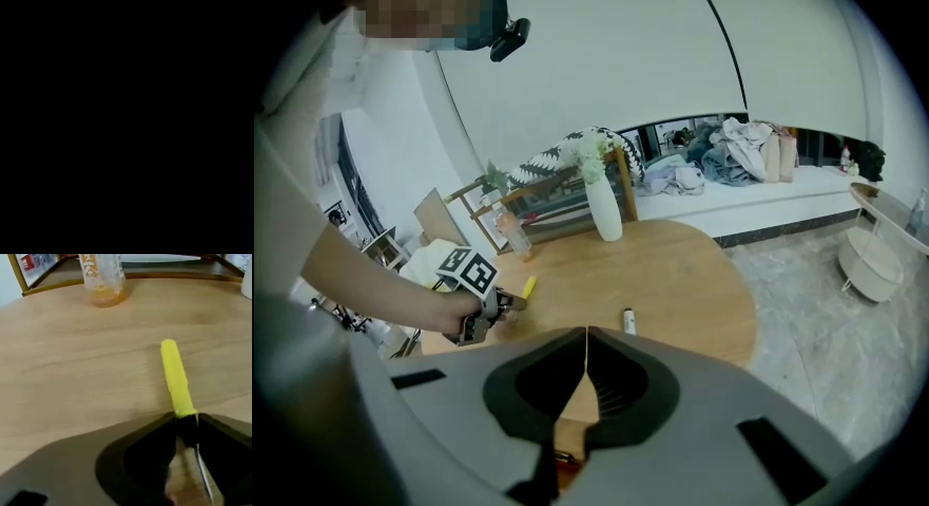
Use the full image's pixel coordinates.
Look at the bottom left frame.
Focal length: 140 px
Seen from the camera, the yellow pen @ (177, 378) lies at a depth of 12.4 centimetres.
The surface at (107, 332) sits 18.2 centimetres from the camera.
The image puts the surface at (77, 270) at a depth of 37.2 centimetres.
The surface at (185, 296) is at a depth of 19.9 centimetres.
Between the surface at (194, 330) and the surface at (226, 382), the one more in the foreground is the surface at (226, 382).
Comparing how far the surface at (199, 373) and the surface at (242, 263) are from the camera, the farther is the surface at (242, 263).
